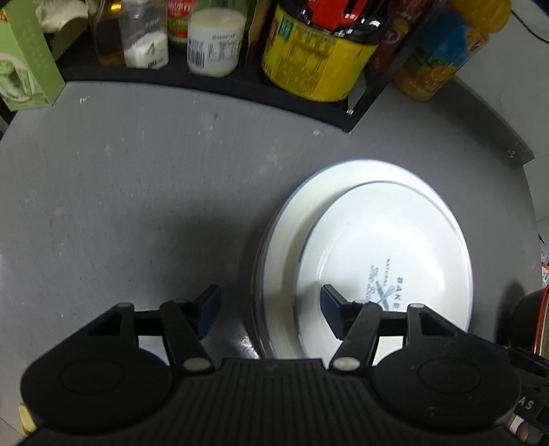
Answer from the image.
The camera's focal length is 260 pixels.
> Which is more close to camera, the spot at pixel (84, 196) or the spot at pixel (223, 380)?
The spot at pixel (223, 380).
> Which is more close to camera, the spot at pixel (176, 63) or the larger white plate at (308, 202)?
The larger white plate at (308, 202).
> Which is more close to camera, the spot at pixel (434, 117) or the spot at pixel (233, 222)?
The spot at pixel (233, 222).
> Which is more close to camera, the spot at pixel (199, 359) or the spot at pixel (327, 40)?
The spot at pixel (199, 359).
